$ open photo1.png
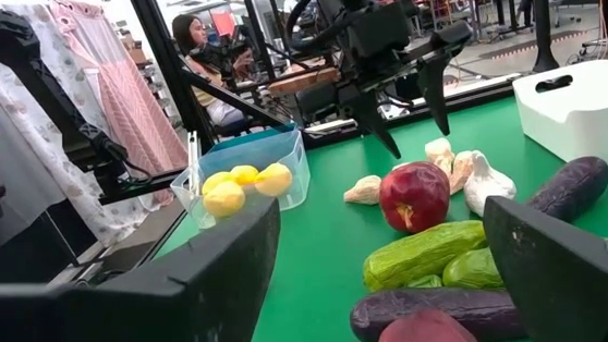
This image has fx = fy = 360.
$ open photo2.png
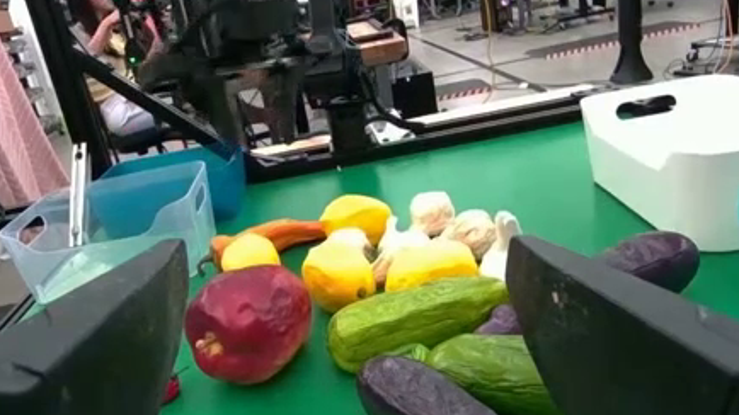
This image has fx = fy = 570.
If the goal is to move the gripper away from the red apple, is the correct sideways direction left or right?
right
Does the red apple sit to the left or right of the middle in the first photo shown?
right
